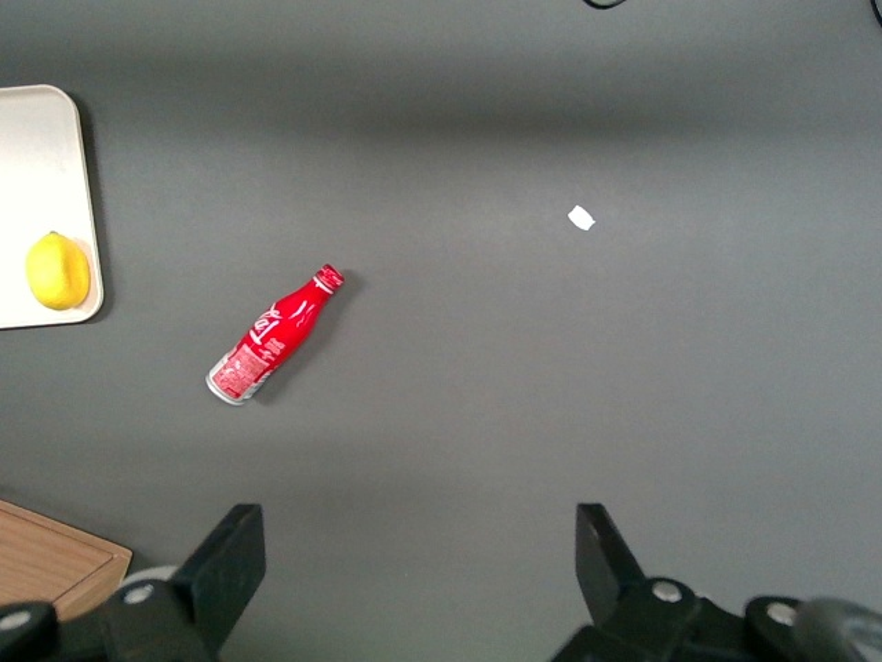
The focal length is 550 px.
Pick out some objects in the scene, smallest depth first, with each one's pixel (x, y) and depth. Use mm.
red bottle: [290, 320], 543 mm
small white paper piece: [580, 218], 575 mm

